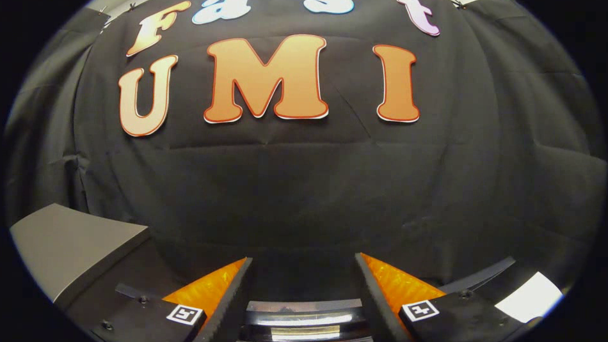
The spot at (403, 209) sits 67.0 centimetres from the camera.
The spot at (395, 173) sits 63.7 centimetres from the camera.
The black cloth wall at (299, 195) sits 63.0 centimetres from the camera.
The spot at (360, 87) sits 57.2 centimetres from the camera.
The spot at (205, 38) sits 50.4 centimetres from the camera.
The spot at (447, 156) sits 64.3 centimetres from the camera.
